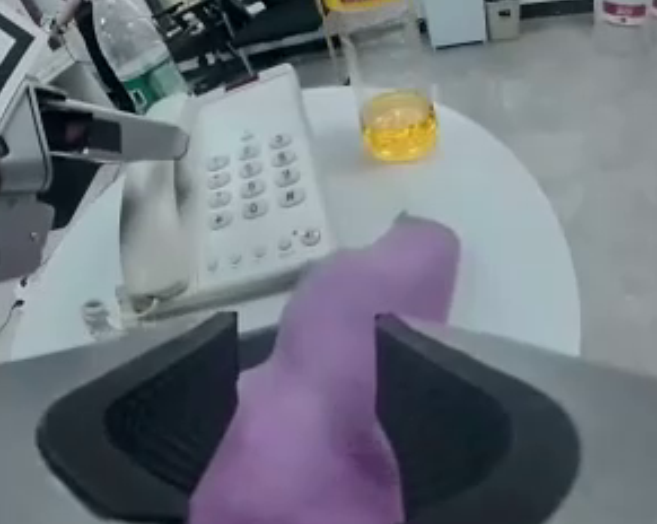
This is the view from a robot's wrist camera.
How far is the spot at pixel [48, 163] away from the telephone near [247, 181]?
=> about 144 millimetres
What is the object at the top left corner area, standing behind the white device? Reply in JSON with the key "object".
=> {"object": "clear plastic bottle with a green label"}
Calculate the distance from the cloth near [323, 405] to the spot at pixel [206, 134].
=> about 245 millimetres
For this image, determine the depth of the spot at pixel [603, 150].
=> about 959 millimetres
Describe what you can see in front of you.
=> My gripper is holding a soft purple item over a round white table. On the table are a white corded telephone and a clear glass with yellow liquid in it, with a plastic bottle near the back left. Part of another metal gripper or arm reaches in from the left, and a grey floor is visible beyond the table.
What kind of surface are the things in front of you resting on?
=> They are on a round white tabletop.
